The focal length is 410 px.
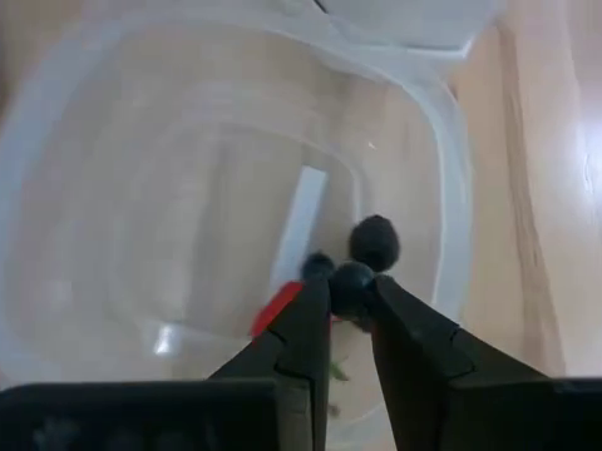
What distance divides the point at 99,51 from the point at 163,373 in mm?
163

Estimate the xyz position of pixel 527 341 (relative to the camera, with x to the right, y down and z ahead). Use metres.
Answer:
(0.114, 0.058, 0.199)

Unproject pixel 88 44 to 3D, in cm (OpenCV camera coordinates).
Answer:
(-10.9, -9.3, 21.3)

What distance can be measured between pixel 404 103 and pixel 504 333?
5.31 inches

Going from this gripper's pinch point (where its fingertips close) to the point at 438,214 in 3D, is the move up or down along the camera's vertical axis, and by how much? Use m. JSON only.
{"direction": "up", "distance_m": 0.024}

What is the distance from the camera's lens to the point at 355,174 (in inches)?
8.29

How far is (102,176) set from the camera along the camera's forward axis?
18.8 centimetres

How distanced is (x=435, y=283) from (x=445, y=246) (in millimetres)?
21

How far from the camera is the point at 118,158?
192 millimetres

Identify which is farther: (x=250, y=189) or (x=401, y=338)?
(x=250, y=189)

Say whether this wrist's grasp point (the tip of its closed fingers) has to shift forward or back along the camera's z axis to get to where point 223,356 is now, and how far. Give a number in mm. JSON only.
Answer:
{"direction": "forward", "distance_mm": 65}

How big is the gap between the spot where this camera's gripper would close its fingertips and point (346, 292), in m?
0.007

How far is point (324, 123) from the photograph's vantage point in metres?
0.217

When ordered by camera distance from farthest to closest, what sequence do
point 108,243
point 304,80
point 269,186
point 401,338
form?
1. point 304,80
2. point 269,186
3. point 108,243
4. point 401,338

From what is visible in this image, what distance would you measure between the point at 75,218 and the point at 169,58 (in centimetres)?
9.7

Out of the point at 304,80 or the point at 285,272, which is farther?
the point at 304,80

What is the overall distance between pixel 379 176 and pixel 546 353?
123 millimetres

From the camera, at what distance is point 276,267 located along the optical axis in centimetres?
18.8

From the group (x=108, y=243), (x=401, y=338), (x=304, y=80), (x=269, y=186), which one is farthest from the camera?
(x=304, y=80)

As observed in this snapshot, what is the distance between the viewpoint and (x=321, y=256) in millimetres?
188

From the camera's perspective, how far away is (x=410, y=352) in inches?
2.94

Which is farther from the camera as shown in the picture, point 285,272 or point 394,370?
point 285,272

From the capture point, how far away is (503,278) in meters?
0.207

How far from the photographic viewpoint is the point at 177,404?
35mm

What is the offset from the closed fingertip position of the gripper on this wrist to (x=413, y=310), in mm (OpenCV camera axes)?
(8, -1, -25)

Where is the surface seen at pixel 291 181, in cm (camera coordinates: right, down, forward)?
(-0.4, -2.2, 20.3)

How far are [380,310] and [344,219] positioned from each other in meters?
0.110
